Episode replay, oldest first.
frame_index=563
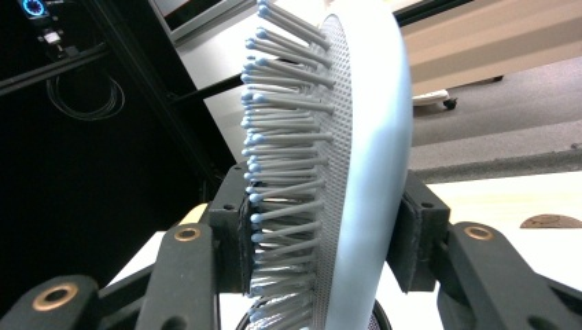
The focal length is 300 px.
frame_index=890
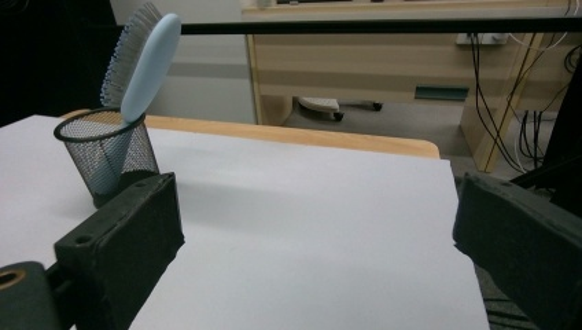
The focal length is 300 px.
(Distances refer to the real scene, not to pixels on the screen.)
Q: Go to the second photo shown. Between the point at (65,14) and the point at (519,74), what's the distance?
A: 1898 mm
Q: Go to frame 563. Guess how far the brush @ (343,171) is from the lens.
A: 74 mm
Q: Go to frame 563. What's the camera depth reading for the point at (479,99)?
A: 1605 mm
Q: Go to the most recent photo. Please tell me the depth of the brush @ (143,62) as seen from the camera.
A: 267 mm
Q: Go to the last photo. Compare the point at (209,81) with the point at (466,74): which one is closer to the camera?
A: The point at (466,74)
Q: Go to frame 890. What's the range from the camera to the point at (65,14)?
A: 1283 mm
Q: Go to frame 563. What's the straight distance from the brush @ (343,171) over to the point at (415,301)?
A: 220 mm
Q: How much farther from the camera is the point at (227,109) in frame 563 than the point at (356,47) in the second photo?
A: 308 mm
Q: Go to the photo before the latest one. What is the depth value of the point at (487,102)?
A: 1548 mm
